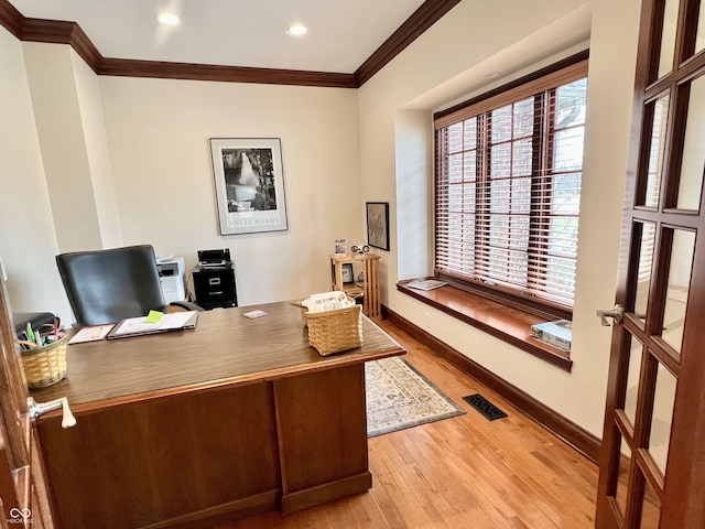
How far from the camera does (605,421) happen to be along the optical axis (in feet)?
4.52

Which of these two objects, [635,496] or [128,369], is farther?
[128,369]

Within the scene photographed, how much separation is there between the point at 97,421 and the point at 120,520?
1.47 ft

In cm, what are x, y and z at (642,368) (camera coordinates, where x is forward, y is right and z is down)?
(110, 85, 30)

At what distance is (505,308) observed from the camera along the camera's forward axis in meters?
2.86

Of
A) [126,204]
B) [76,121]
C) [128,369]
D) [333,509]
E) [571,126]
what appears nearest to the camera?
[128,369]

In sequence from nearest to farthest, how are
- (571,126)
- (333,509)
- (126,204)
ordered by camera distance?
(333,509)
(571,126)
(126,204)

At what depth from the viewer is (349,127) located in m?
4.40

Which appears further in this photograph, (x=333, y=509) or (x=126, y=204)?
(x=126, y=204)

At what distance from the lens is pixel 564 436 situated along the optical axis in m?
2.05

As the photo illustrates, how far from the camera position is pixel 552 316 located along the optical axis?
2529 millimetres

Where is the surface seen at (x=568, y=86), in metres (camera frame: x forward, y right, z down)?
(2.26, 1.30, -1.07)

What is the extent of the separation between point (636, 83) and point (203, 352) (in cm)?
179

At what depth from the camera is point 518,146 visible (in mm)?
2680

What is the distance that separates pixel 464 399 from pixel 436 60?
244 cm

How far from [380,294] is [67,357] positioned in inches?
124

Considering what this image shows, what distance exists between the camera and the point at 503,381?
8.19 feet

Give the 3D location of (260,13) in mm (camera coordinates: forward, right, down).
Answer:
(2801, -687, -1872)

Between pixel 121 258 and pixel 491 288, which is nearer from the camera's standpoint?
pixel 121 258

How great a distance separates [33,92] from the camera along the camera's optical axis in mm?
2887

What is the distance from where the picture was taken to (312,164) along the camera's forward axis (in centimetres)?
434

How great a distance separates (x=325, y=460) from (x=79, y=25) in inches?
139

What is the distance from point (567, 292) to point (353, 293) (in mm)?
2303
